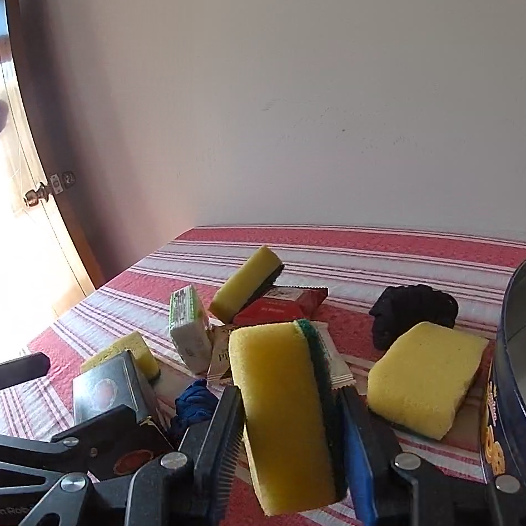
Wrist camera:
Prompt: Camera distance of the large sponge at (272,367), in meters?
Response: 0.105m

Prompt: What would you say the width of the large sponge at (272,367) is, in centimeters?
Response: 2.4cm

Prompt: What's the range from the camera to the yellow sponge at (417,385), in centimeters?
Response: 17.2cm

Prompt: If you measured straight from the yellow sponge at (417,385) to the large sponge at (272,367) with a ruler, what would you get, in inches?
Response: 4.0in

